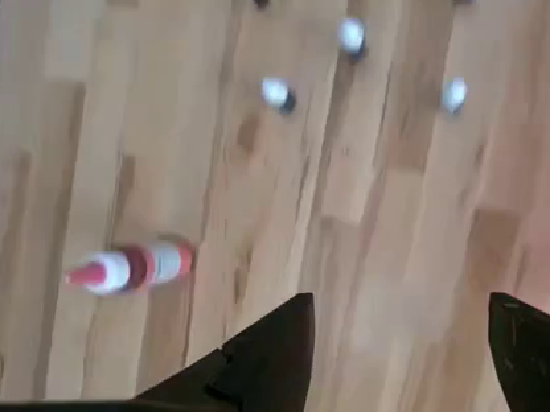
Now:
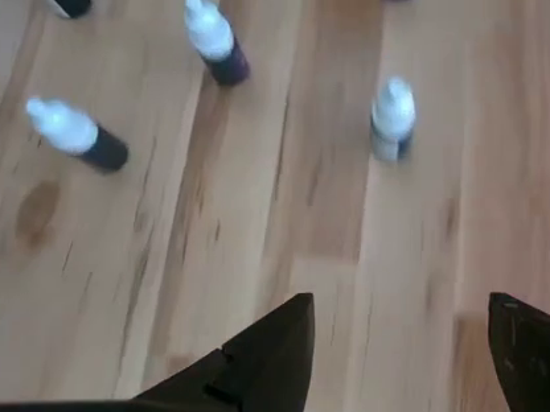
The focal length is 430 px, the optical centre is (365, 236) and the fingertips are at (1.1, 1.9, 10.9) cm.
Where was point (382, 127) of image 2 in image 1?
[446, 97]
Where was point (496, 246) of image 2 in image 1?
[504, 171]
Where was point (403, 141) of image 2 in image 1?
[457, 107]
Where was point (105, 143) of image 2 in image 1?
[288, 98]
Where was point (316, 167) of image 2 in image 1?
[405, 115]
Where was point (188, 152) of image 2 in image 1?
[330, 103]
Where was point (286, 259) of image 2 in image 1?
[384, 169]
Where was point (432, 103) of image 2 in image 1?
[478, 79]
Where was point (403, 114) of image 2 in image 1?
[459, 98]
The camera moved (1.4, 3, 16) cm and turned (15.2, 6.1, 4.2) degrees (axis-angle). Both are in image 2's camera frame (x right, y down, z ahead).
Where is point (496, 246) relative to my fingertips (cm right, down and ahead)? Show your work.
In image 1: (504, 171)
Lens distortion: small
Corrected for the turn = (504, 171) rotated by (-15.2, -6.1, -4.2) degrees = (453, 278)
Disparity in x = 453 − 496 = -43 px
Pixels from centre = 453 − 365 = 88 px
Depth = (focal length × move right − pixels from centre × move ahead) / disparity = (430 × 1.4 − 88 × 16) / (-43) = (602 − 1408) / (-43) = -806 / (-43) = 18.7 cm
Right of the camera = (x − centre x) × depth / focal length = (496 − 365) × 18.7 / 430 = 5.7 cm
Down from the camera = (y − centre y) × depth / focal length = (246 − 236) × 18.7 / 430 = 0.4 cm
From the fingertips = (right, down, depth) − fingertips = (5.7, 0.4, 18.7) − (1.1, 1.9, 10.9) = (4.6, -1.5, 7.8) cm
Is that point where the fingertips would close? no
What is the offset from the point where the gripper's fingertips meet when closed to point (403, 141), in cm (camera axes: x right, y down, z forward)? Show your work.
In image 1: (457, 107)
Lens distortion: small
Corrected for the turn = (457, 107) rotated by (-15.2, -6.1, -4.2) degrees = (402, 221)
Disparity in y = 221 − 141 = 80 px
Pixels from centre = 221 − 236 = -15 px
Depth = (focal length × move down − pixels from centre × move ahead) / disparity = (430 × 3 − (-15) × 16) / 80 = (1290 − (-240)) / 80 = 1530 / 80 = 19.1 cm
Right of the camera = (x − centre x) × depth / focal length = (403 − 365) × 19.1 / 430 = 1.7 cm
Down from the camera = (y − centre y) × depth / focal length = (141 − 236) × 19.1 / 430 = -4.2 cm
From the fingertips = (right, down, depth) − fingertips = (1.7, -4.2, 19.1) − (1.1, 1.9, 10.9) = (0.6, -6.1, 8.2) cm
Is that point where the fingertips would close? no
